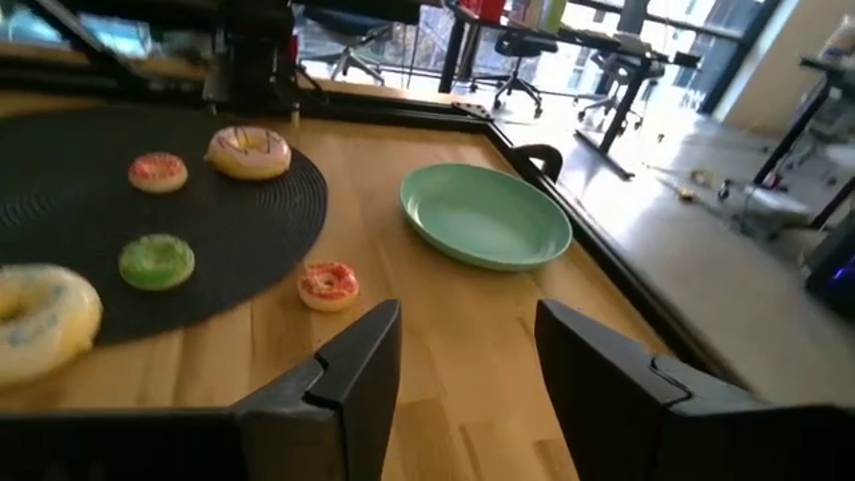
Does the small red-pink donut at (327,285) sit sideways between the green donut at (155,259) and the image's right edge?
yes
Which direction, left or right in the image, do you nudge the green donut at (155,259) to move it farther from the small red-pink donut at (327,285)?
left
